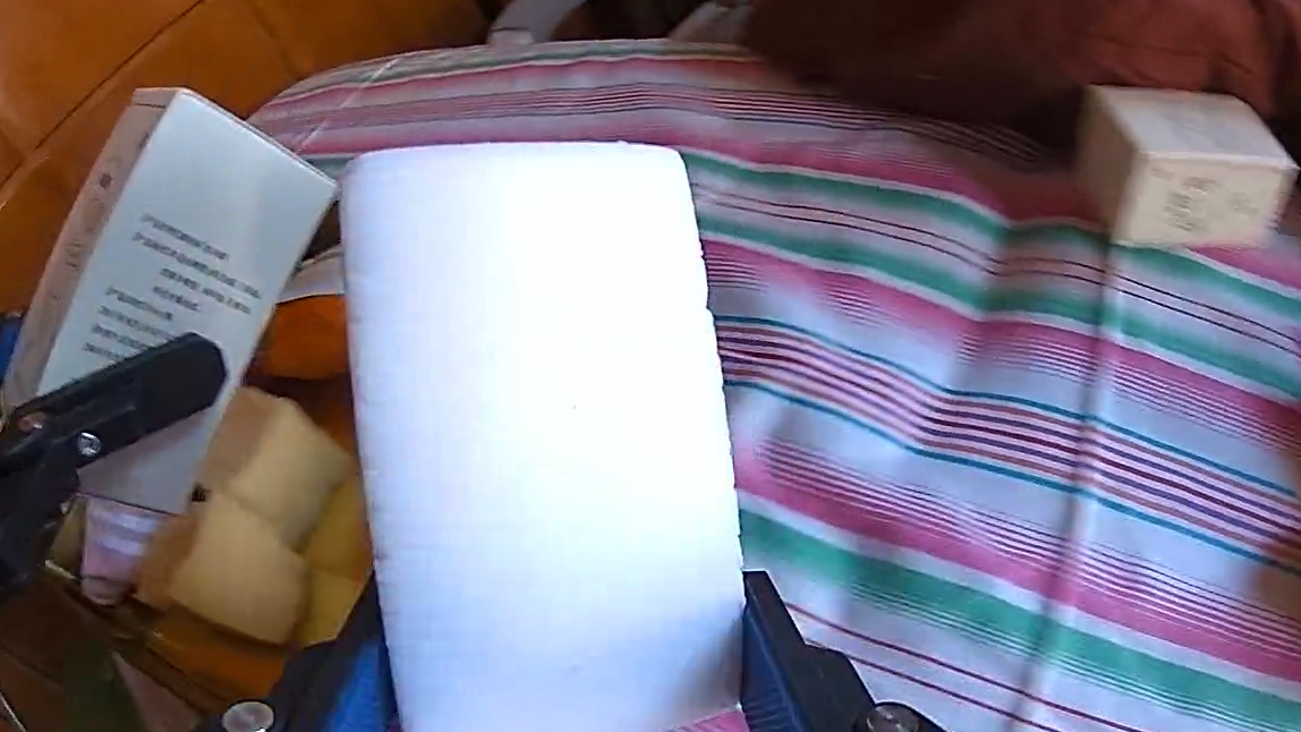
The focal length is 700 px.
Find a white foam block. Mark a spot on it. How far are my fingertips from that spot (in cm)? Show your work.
Where the fingertips would meet: at (570, 574), depth ~ 12.9 cm
White foam block: at (536, 376), depth ~ 10.2 cm
Forward = object depth - fingertip depth = 10.2 - 12.9 = -2.7 cm
Right of the fingertips ~ -0.5 cm
Down from the fingertips ~ -3.7 cm
Distance = sqrt(forward**2 + right**2 + down**2) = sqrt((-2.7)**2 + (-0.5)**2 + (-3.7)**2) = 4.6 cm
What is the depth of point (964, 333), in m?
0.24
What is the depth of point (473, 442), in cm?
9.9
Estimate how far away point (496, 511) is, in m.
0.10
